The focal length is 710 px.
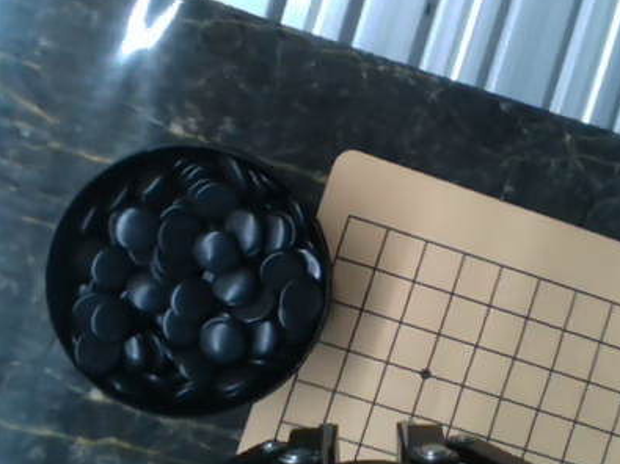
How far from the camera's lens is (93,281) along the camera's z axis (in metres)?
0.346

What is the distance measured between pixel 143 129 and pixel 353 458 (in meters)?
0.211

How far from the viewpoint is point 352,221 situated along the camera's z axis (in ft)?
1.271

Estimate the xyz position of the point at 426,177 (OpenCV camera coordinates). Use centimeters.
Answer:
(6.4, -3.0, 38.8)

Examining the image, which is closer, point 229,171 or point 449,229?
point 229,171

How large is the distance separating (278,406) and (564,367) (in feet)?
0.531

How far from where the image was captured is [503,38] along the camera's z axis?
0.391m

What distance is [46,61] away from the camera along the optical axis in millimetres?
384

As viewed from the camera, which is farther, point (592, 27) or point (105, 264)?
point (592, 27)

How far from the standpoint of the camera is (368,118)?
0.387 m

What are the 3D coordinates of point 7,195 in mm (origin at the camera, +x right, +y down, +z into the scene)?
(-155, -19, 385)

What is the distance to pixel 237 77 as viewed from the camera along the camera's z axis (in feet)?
1.265

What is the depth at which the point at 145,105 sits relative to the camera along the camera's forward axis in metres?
0.385

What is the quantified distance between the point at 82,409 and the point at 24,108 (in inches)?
6.28

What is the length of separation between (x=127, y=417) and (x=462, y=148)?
0.232 m

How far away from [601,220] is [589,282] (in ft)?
0.120

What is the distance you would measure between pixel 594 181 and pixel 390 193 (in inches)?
4.62

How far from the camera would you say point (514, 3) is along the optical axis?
1.283ft

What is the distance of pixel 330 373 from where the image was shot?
388 millimetres

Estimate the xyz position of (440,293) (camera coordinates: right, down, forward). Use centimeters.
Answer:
(7.2, 3.4, 38.8)
